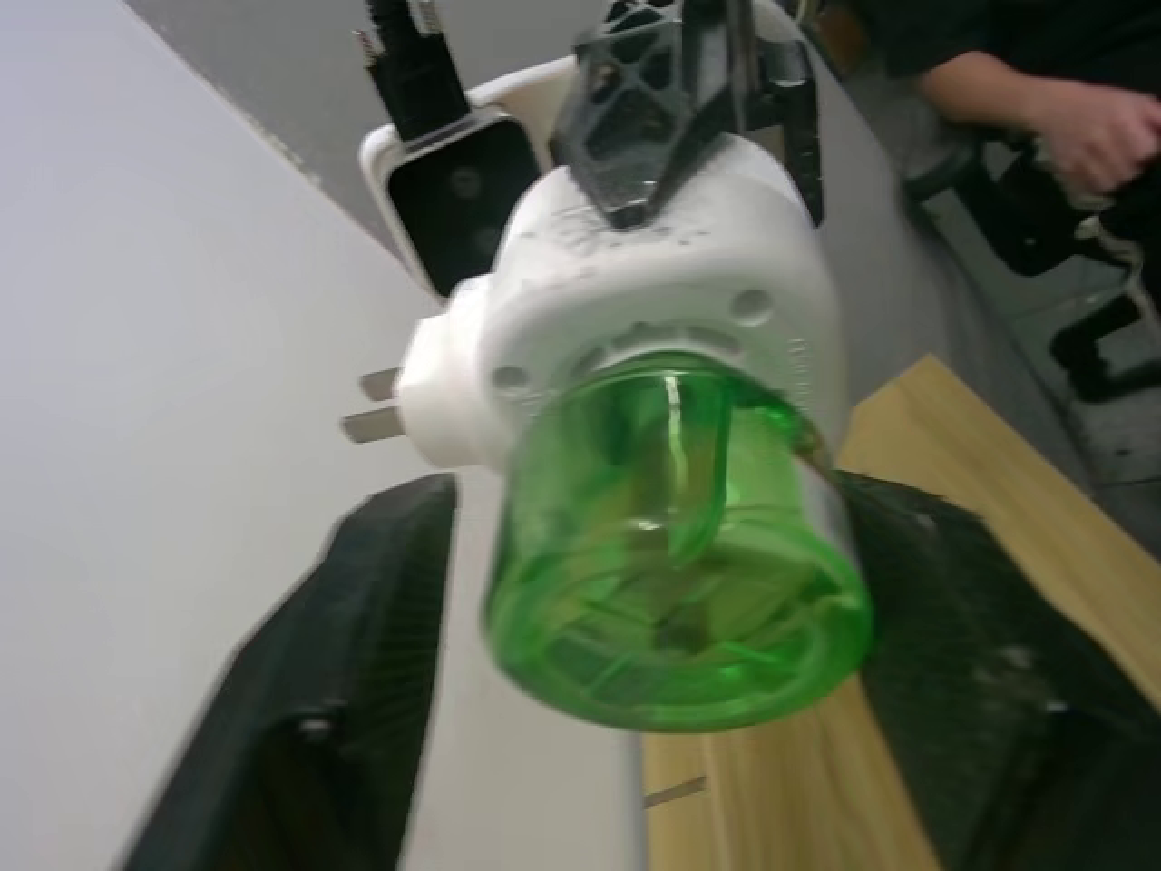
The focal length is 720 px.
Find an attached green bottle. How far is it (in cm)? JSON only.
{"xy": [677, 554], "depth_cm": 7.3}
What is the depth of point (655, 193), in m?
0.093
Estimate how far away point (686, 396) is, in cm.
8.5
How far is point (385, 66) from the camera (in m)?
0.170
